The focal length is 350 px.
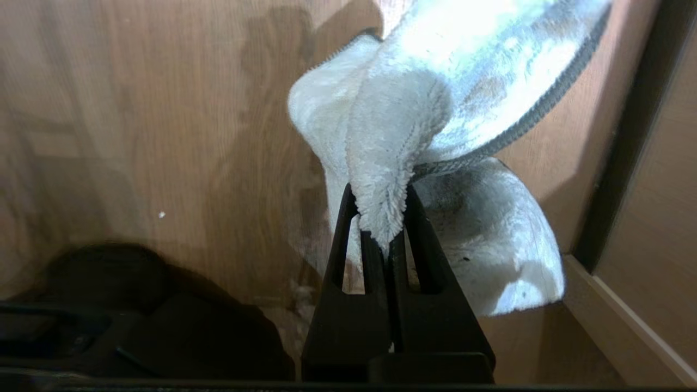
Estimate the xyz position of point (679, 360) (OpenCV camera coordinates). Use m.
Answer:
(0.302, 0.153, 0.317)

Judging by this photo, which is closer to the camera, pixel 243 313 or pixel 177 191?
pixel 177 191

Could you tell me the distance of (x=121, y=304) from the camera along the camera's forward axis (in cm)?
41.7

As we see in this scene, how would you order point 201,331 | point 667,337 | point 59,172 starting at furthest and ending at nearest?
point 59,172 > point 201,331 > point 667,337

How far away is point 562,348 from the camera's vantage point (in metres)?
0.560

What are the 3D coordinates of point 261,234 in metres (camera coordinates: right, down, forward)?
(-0.125, 0.058, 0.503)

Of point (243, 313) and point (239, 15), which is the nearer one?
point (239, 15)

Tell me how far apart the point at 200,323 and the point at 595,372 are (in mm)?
631

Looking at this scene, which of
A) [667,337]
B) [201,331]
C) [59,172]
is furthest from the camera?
[59,172]

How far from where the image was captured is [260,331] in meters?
0.525

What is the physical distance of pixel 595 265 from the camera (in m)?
0.441

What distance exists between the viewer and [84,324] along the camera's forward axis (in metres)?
0.343

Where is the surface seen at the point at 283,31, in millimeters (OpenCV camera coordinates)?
(-75, -185, 401)

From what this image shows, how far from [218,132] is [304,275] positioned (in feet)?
0.782

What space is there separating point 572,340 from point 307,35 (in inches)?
23.59

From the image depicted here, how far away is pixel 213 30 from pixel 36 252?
43.6 cm

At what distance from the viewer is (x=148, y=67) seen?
0.419m

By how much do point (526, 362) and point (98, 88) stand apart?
73.7cm

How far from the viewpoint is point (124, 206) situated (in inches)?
19.28

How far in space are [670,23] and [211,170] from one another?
541 millimetres

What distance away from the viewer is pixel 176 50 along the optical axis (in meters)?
0.411

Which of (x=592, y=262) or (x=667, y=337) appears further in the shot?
(x=592, y=262)

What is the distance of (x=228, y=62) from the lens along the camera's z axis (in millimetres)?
415
